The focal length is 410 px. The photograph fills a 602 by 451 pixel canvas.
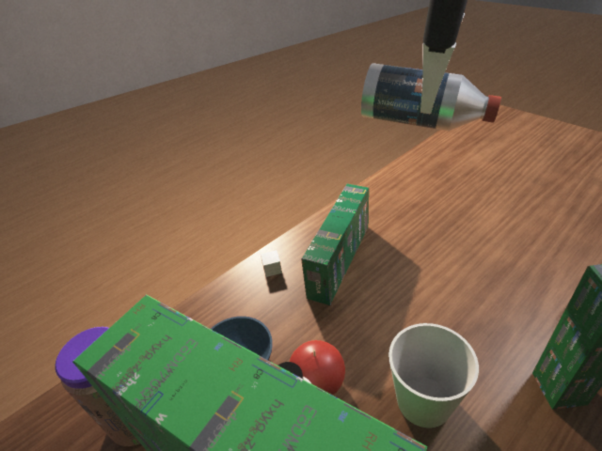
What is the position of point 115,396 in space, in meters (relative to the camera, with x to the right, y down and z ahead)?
(-0.106, 0.097, 0.236)

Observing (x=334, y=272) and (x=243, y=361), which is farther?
(x=334, y=272)

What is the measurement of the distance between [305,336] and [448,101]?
356 millimetres

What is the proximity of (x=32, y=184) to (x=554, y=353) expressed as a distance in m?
2.69

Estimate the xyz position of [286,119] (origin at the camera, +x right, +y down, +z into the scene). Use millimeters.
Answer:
(-96, -695, 2719)

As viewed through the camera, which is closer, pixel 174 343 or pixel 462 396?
pixel 174 343

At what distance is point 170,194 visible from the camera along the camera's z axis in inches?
85.97

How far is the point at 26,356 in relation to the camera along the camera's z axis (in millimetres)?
1491

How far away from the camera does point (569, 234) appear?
0.68 meters

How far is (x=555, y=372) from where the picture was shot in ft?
1.50

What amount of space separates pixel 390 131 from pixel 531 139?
63.62 inches

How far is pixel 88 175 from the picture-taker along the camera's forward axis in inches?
95.09

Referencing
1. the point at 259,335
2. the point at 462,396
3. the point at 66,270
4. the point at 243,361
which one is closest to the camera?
the point at 243,361

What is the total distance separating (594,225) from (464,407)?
1.376 feet

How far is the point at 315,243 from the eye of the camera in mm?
593

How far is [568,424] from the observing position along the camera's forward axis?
0.46m

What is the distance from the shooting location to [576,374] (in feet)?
1.39

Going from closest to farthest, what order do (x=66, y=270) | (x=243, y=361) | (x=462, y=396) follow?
(x=243, y=361) → (x=462, y=396) → (x=66, y=270)

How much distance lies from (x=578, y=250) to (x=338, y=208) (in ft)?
1.27

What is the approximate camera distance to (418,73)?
0.49m

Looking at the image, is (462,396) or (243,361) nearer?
(243,361)

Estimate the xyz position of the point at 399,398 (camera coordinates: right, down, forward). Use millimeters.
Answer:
(110, 194, 463)

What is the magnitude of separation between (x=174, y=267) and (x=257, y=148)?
984 mm
